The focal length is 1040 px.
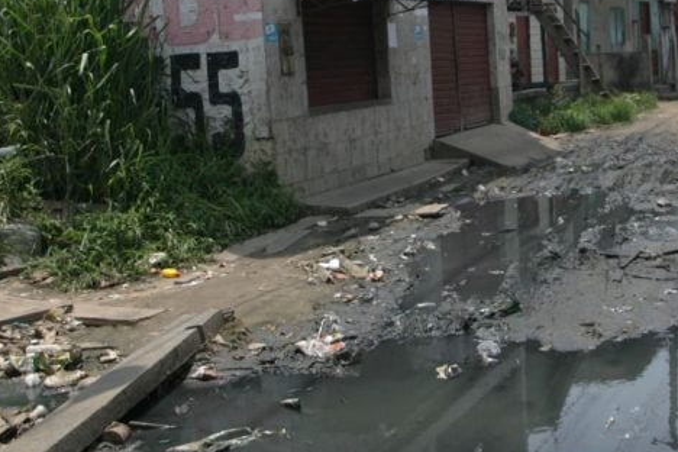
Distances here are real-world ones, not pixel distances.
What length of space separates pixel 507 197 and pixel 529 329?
6.28m

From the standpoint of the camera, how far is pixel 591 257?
8539 millimetres

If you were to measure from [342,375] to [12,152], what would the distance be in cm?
535

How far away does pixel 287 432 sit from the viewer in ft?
17.5

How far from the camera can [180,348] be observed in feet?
21.0

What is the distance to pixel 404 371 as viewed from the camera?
243 inches

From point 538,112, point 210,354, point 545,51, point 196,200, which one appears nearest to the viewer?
point 210,354

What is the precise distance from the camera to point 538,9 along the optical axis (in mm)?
23727

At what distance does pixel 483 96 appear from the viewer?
18.3 meters

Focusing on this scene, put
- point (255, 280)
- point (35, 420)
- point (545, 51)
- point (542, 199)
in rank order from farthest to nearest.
point (545, 51) → point (542, 199) → point (255, 280) → point (35, 420)

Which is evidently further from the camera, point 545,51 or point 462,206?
point 545,51

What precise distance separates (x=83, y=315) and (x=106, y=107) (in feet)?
12.4

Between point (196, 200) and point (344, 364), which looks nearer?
point (344, 364)

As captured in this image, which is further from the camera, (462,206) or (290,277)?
(462,206)

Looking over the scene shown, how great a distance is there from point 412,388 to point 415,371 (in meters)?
0.32

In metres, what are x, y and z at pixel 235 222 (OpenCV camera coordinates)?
(-1.02, -0.05, 10.58)

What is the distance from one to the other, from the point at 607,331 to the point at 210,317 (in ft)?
8.45

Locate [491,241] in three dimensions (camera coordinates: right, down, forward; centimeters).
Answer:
(147, 15, 991)

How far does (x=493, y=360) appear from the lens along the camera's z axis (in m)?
6.19

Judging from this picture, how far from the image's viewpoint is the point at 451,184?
47.1ft

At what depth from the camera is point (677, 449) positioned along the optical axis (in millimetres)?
4587

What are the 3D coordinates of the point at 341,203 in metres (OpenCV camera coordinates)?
(0.03, -0.26, 12.01)

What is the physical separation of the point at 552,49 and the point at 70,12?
18.9m
